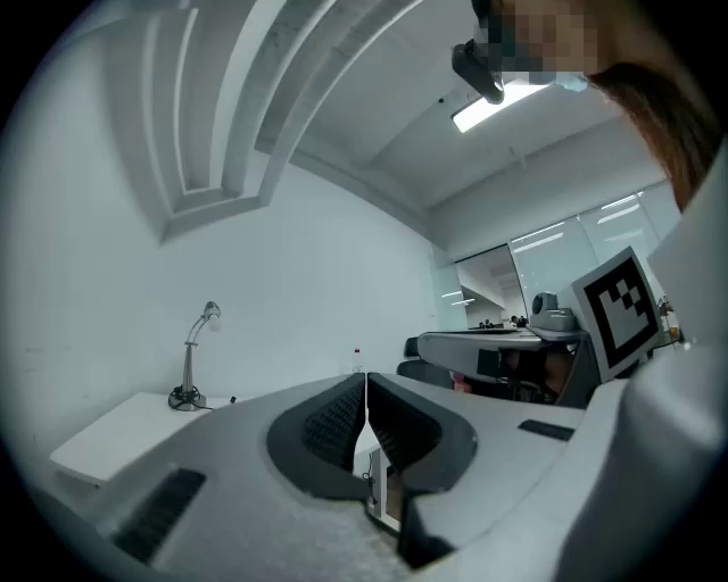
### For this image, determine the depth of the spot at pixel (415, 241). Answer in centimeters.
206.2

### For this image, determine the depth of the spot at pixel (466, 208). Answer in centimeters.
247.3

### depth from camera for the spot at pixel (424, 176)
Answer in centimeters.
229.7

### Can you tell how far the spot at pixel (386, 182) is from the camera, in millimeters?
2239

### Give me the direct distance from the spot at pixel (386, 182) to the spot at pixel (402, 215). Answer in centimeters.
55.0

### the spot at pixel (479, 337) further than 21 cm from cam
No

